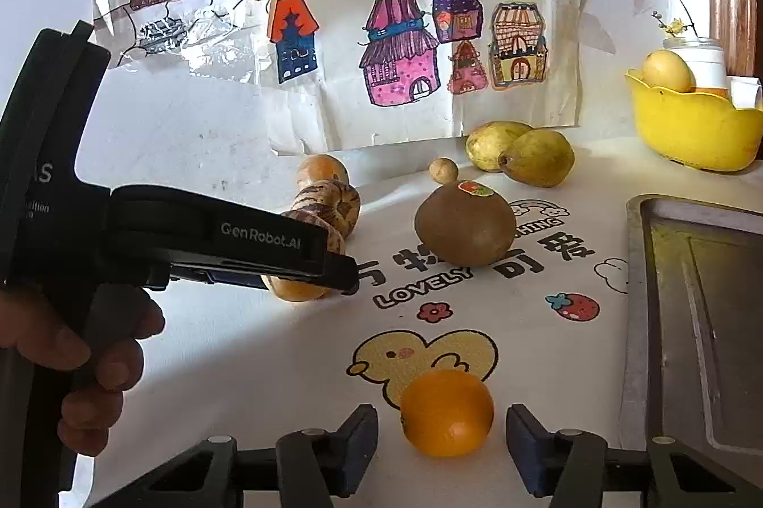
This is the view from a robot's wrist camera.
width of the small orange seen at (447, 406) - 3.4cm.
